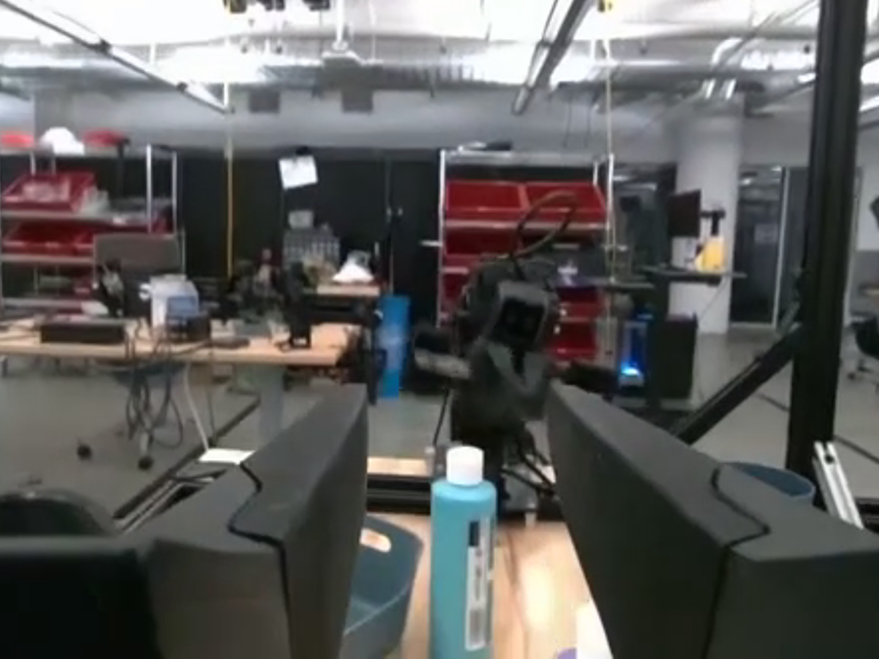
Robot self-check: advance 200mm in gripper direction; still short of the small blue bottle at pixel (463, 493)? (yes/no)
=> Yes
For pointing straight at the small blue bottle, is the needed shift up or down in the camera frame? Tell me briefly.
=> That's a move down.
